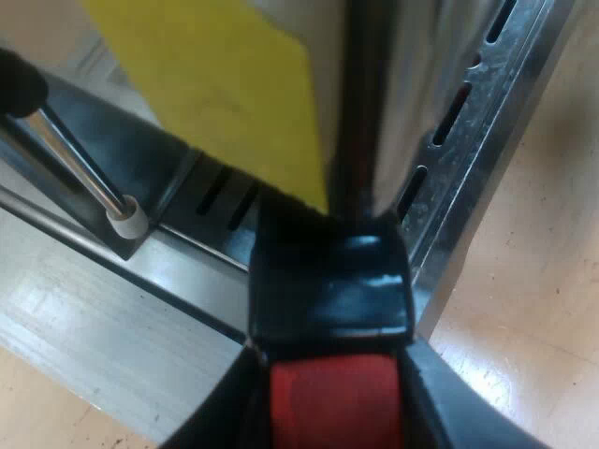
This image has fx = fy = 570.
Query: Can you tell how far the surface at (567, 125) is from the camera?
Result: 12.7 inches
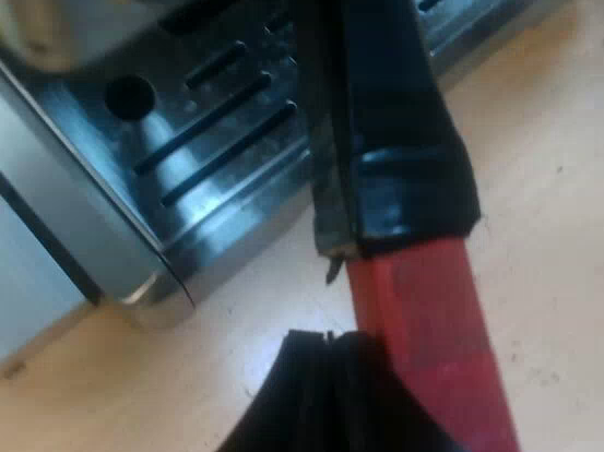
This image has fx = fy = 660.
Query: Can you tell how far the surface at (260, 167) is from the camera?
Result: 10.1 inches
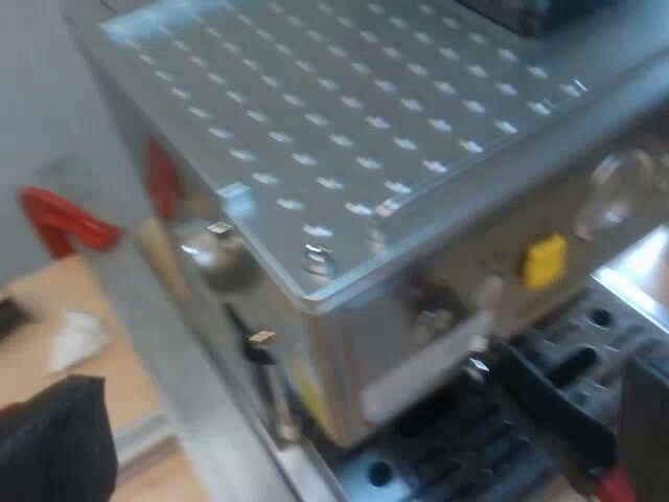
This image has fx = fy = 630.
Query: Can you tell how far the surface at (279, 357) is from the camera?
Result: 11.5 inches
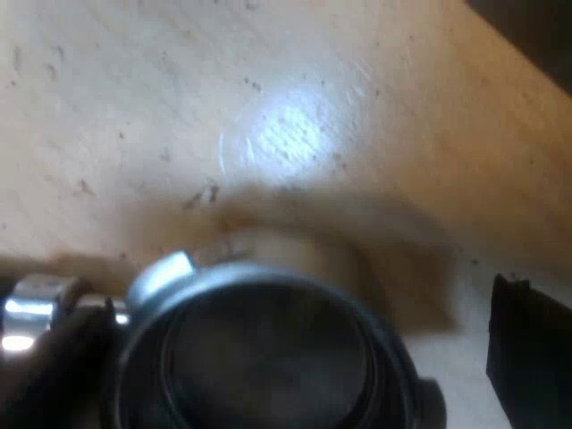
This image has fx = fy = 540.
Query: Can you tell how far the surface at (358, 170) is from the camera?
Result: 4.9 inches
